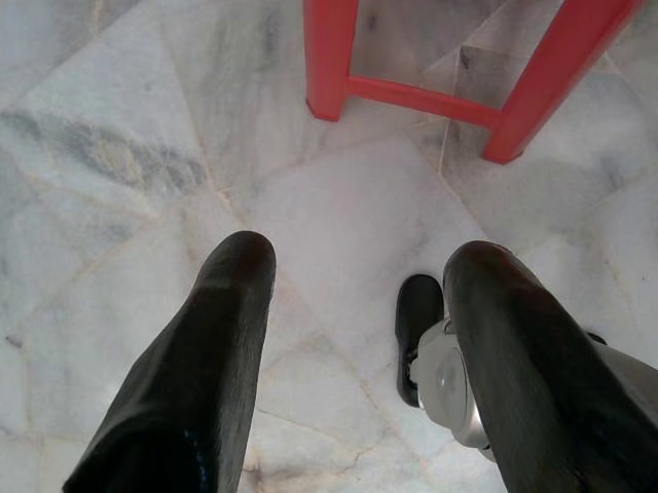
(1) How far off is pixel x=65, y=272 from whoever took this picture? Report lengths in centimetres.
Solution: roughly 69.8 centimetres
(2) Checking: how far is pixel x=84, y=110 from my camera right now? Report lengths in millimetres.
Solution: roughly 710 millimetres
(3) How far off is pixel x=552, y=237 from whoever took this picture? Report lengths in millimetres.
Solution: roughly 640 millimetres
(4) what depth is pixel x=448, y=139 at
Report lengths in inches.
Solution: roughly 25.7 inches
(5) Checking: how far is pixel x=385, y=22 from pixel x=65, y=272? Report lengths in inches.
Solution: roughly 26.5 inches
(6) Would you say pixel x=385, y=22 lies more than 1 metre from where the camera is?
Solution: no
